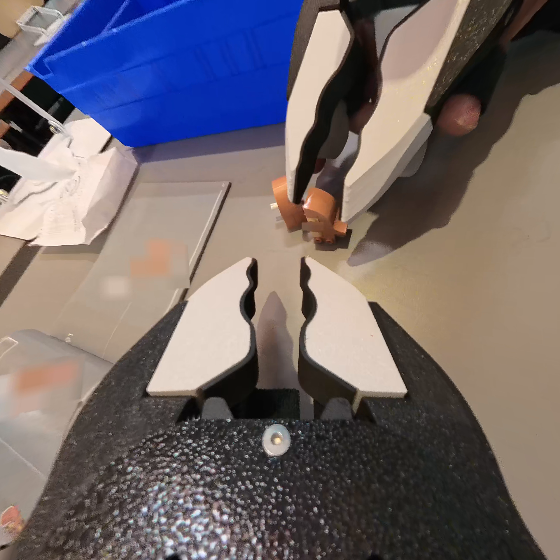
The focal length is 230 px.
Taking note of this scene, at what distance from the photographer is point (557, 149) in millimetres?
147

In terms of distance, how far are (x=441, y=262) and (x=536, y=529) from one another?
121 millimetres

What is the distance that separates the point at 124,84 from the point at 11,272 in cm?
26.6

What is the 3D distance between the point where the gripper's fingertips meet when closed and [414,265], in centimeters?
8.6

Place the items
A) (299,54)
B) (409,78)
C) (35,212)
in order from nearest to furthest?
(409,78) < (299,54) < (35,212)

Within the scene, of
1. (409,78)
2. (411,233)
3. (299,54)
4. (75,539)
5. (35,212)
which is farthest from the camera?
(35,212)

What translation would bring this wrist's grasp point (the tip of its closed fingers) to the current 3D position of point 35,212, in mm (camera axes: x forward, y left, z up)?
(183, 339, 83)

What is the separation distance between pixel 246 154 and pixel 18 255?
326mm

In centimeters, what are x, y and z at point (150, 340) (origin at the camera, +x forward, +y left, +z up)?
(7.6, 4.2, -2.0)

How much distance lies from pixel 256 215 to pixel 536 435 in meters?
0.21

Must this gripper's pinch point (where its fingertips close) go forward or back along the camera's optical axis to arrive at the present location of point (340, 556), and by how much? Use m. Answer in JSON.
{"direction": "back", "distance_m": 0.107}

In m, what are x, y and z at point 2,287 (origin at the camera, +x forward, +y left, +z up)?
(0.287, 0.339, -0.009)

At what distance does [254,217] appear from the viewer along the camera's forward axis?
205 millimetres

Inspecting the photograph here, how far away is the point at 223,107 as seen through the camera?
232 mm

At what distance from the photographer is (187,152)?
27.3 cm

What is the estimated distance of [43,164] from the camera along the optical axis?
0.28 meters

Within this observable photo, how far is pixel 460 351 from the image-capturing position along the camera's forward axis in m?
0.12

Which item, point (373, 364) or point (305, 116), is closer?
point (373, 364)

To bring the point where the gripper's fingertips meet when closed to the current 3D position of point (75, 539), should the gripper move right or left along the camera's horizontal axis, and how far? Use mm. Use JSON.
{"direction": "left", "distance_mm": 31}

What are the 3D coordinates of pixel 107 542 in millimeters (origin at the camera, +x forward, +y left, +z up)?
(37, 27, -41)

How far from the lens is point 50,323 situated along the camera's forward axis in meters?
0.23

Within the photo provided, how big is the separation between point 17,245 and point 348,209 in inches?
17.02

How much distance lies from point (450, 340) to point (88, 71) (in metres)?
0.37

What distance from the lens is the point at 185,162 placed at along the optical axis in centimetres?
26.7

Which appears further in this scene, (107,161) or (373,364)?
(107,161)

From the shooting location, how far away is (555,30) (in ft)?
0.59

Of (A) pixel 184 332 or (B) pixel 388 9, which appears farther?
(B) pixel 388 9
